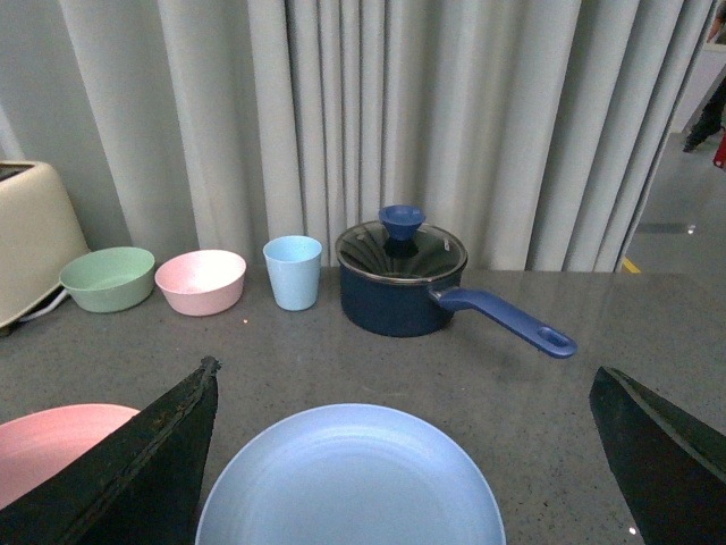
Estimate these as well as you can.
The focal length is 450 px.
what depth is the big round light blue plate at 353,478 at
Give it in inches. Depth: 15.5 in.
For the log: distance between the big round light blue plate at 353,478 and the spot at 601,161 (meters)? Estimated: 0.552 m.
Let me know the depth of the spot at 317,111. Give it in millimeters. That's 599 mm.
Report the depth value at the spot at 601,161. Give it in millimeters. 645 mm.
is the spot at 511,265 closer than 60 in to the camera yes
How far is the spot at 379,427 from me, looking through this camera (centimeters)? Around 42.8 cm.
